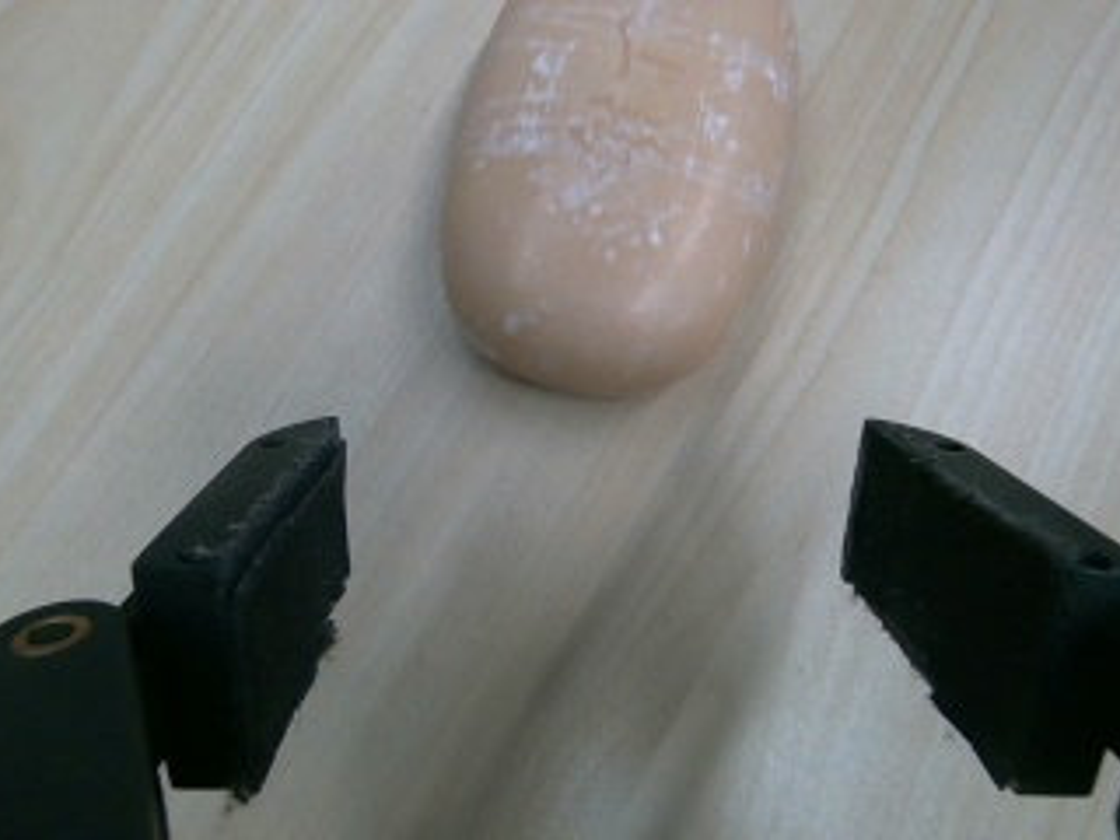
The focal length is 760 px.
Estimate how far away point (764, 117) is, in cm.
12.6
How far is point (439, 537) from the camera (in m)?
0.136
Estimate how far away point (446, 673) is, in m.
0.132
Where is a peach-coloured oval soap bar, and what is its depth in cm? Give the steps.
Pixel: (628, 120)
Opposite edges: (446, 197), (775, 197)
Apparent span = 775 - 446 = 329 px
Physical span ≈ 5.4 cm
Depth = focal length × physical span / apparent span = 760 × 5.4 / 329 = 12.5 cm
